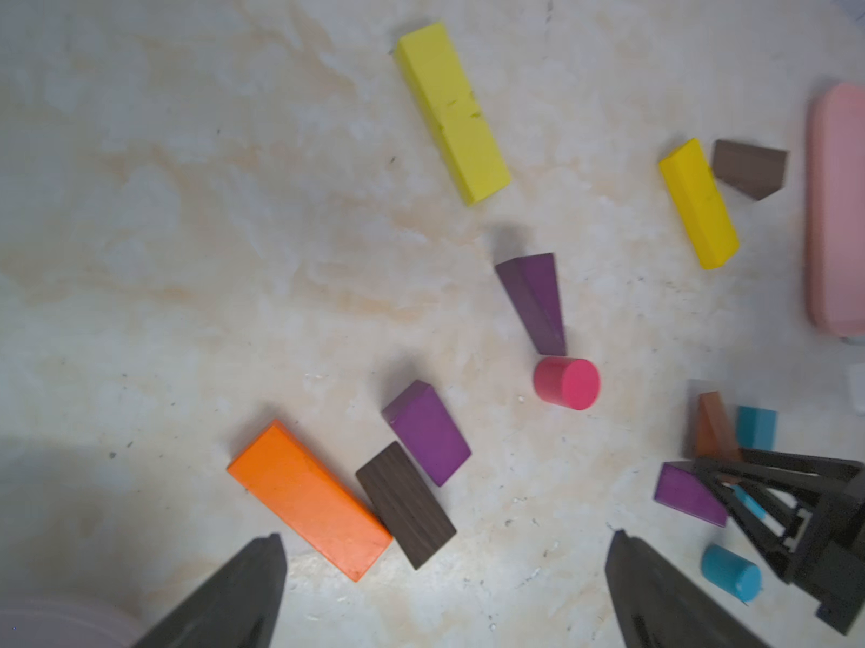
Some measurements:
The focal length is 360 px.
A person stands across from the camera looking straight at it. To that person, is the small purple block located at (418, 417) on the left or right side of the orange bar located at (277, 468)?
A: right B: left
B
If a wiper moved leftward across the whole photo, which would it pass later, the pink cylinder located at (565, 379) or the small purple block located at (418, 417)?
A: the pink cylinder B: the small purple block
B
If the pink cylinder located at (565, 379) were pulled directly toward the orange bar, would it move to the left or right in the image?
A: right B: left
B
